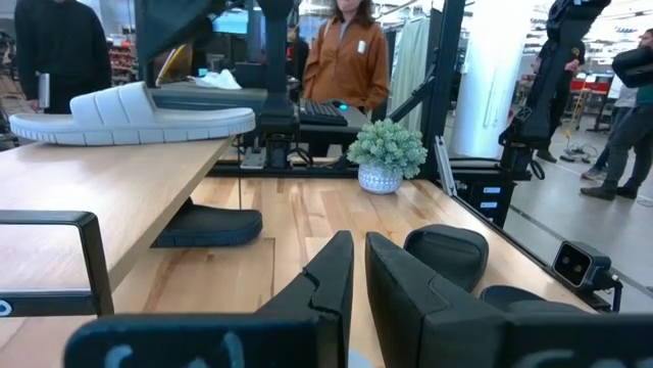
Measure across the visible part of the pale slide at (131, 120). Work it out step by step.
Real span ≈ 7.0 cm
Opposite edges: (130, 84), (133, 143)
Span in pixels = √((133 - 130)² + (143 - 84)²) = 59 px
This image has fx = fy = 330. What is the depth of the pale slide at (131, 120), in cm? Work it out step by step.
Depth = focal length × real span / span in pixels = 330 × 7.0 / 59 = 39.2 cm
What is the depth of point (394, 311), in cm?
7.2
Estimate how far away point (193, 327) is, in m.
0.034
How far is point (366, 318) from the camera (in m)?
0.310
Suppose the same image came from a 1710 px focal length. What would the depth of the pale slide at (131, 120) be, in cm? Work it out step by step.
Depth = focal length × real span / span in pixels = 1710 × 7.0 / 59 = 202.9 cm
